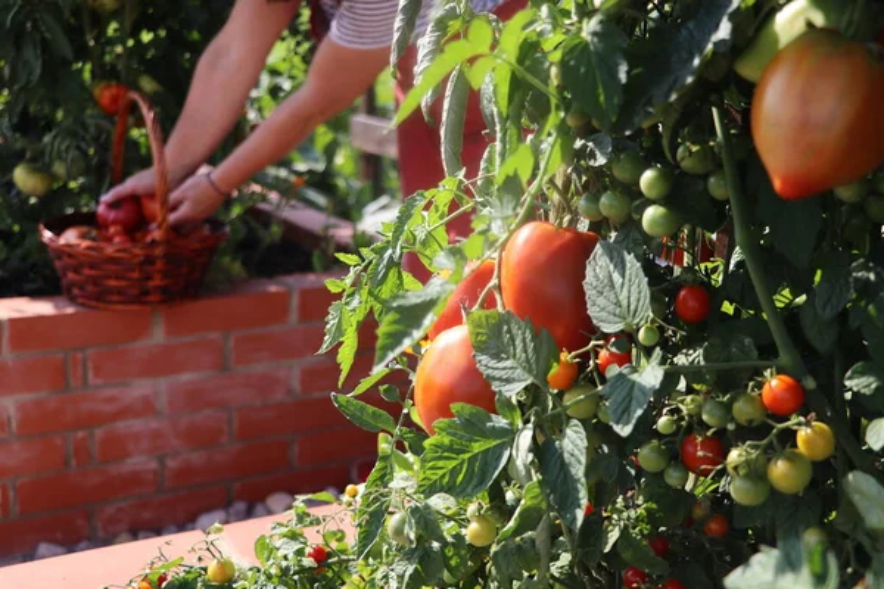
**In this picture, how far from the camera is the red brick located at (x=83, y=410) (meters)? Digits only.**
2.86

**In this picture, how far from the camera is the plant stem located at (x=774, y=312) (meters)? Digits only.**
1.35

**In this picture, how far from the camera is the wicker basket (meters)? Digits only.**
2.77

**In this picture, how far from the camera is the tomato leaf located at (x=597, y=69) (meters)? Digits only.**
1.31

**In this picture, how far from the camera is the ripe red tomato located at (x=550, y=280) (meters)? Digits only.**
1.43

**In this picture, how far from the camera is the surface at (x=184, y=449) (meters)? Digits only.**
2.97

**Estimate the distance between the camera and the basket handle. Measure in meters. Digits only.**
2.70

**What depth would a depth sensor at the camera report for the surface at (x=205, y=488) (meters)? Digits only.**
3.00

